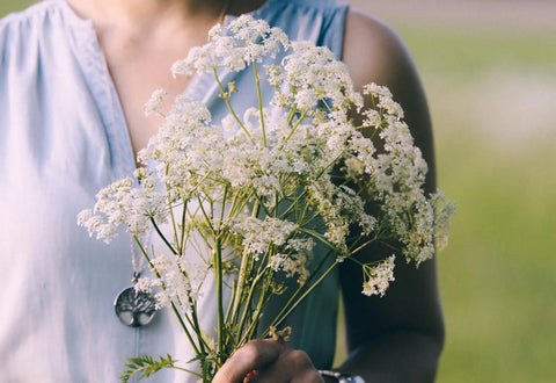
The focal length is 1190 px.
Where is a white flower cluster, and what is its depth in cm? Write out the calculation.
Position in the image: (277, 170)
Endpoints: (103, 190), (426, 170)
Span in pixels = √((426 − 103)² + (190 − 170)²) = 324 px
Actual span ≈ 24.0 cm
Distance from the camera = focal length × actual span ÷ span in pixels = 1190 × 24.0 ÷ 324 = 88.1 cm
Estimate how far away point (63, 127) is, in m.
1.099
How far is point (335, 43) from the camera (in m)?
1.153
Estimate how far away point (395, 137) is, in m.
0.884
